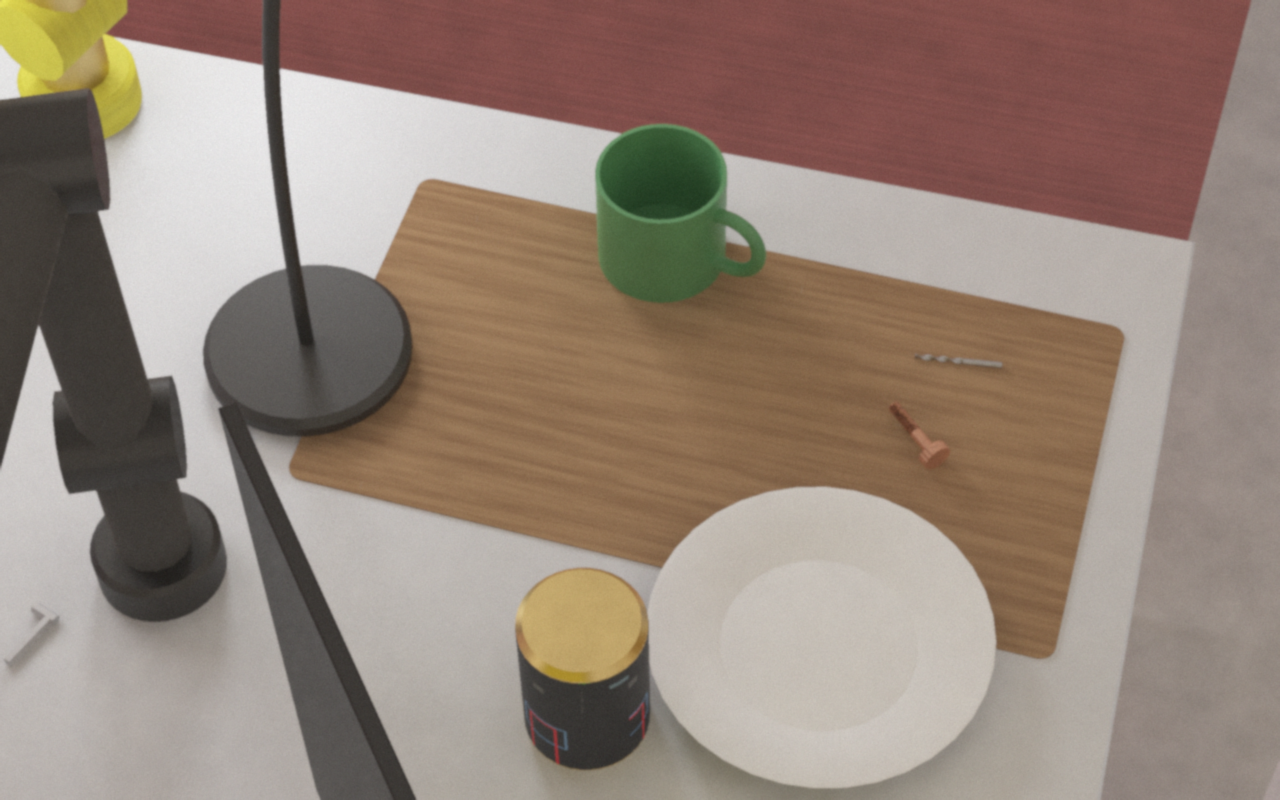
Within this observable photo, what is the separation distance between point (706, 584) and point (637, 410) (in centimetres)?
14.5

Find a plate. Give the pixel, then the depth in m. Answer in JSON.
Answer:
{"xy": [820, 637], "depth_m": 1.446}

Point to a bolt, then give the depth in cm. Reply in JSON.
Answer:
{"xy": [930, 449], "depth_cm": 151.0}

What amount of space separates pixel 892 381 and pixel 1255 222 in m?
1.34

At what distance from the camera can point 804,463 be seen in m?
1.53

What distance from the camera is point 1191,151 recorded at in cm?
190.0

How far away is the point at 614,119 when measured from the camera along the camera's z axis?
2048 mm

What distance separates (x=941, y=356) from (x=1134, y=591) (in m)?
0.20

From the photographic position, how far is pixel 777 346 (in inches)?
62.27

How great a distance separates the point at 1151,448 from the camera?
5.025ft

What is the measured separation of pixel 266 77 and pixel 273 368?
0.25 meters

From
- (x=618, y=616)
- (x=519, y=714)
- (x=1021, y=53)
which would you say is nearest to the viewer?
(x=618, y=616)

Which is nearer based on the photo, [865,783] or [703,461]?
[865,783]

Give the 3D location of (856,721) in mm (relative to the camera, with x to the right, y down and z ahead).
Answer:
(126, 188, 1412)

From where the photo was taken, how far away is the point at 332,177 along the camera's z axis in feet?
5.50

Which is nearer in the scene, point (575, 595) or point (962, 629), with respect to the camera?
point (575, 595)

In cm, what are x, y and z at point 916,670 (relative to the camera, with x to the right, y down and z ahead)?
(16.4, 16.0, 143.1)

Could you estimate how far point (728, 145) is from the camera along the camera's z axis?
2036 mm

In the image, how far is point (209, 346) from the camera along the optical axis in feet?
5.13
